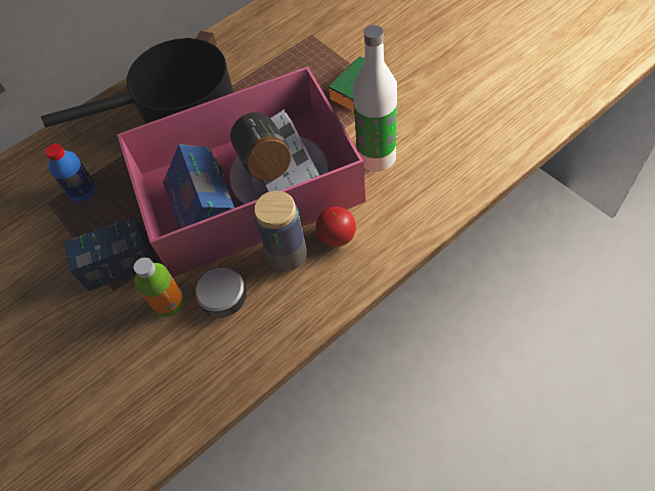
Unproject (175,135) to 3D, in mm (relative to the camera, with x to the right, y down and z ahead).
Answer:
(-293, -212, 1177)

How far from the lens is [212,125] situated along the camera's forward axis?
3.914 feet

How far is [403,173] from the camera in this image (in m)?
1.174

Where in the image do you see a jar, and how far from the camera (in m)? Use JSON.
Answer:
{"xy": [280, 230], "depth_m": 0.968}

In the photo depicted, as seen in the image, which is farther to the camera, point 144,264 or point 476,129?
point 476,129

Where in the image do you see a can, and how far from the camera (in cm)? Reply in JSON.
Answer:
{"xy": [220, 292], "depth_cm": 103.3}

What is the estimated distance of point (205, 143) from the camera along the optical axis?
122.4 cm

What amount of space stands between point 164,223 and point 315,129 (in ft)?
1.171

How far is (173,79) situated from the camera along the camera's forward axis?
1.331m

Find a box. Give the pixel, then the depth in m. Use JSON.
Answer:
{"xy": [107, 253], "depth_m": 1.041}

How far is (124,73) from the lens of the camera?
2.637 m

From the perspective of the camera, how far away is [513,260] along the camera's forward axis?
79.03 inches

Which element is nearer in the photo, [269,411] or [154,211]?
[154,211]

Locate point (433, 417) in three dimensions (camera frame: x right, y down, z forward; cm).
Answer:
(30.6, 49.8, 176.4)

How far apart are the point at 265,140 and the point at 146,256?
29.6 cm

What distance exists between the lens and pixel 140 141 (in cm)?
115.5

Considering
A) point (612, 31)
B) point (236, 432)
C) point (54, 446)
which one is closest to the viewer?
point (54, 446)

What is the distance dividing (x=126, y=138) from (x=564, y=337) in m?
1.394

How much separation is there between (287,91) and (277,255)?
36.1 centimetres

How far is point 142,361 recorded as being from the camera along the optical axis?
3.336 ft
